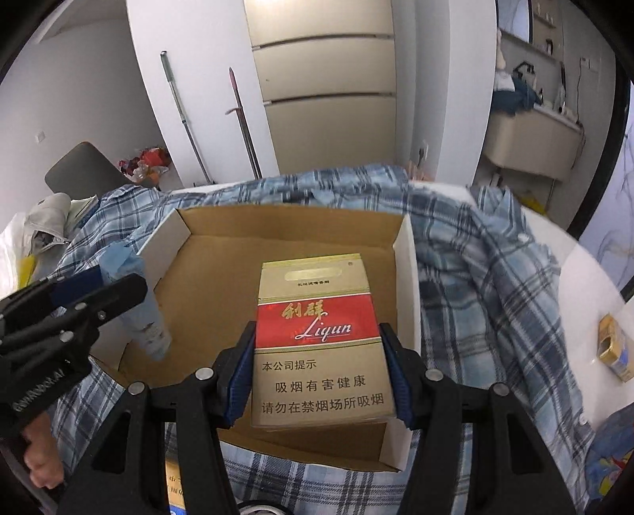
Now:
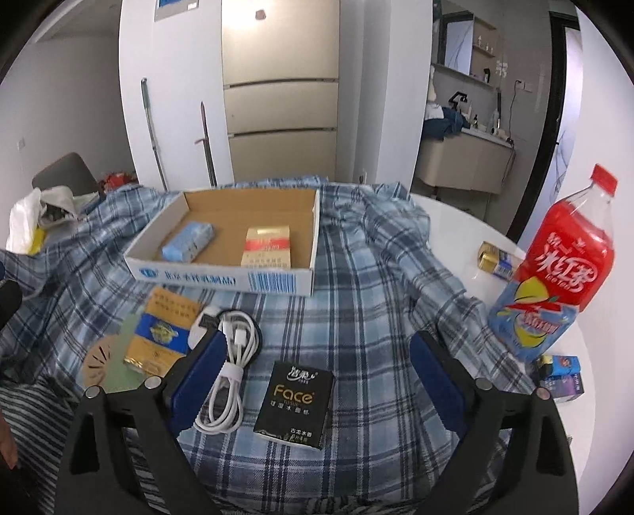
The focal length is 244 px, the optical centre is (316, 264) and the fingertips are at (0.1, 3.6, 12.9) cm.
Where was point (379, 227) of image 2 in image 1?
[513, 319]
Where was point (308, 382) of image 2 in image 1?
out of view
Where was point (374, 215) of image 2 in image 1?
[507, 288]
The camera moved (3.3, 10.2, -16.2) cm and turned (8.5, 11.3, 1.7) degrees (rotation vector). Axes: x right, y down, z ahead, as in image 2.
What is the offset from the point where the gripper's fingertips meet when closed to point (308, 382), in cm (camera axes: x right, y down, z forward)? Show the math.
Same point in image 1: out of view, so can't triangulate
Estimated depth ≈ 16.6 cm
Right of the camera ≈ -0.5 cm
Down from the camera ≈ 8.8 cm
Offset = (right, down, depth) − fingertips = (-0.5, 8.8, 16.6) − (0.1, 3.6, 12.9) = (-0.6, 5.2, 3.7) cm
Between the fingers? no
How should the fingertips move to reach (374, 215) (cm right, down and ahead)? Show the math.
Same point in image 1: (507, 288)
Lens distortion: large, but it mostly cancels out here
With the camera's turn undone = (507, 288) rotated by (-8.5, -11.3, -1.7) degrees = (443, 316)
Shift in y = 316 − 215 = 101 px
Pixels from centre = 316 − 264 = 52 px
Depth = (focal length × move down − pixels from centre × move ahead) ÷ shift = (244 × 10.2 − 52 × (-16.2)) ÷ 101 = (2488.8 − (-842.4)) ÷ 101 = 3331.2 ÷ 101 = 33.0 cm
Right of the camera ≈ 8.2 cm
Down from the camera ≈ -6.8 cm
Offset = (right, down, depth) − fingertips = (8.2, -6.8, 33.0) − (0.1, 3.6, 12.9) = (8.1, -10.4, 20.1) cm
Between the fingers? no
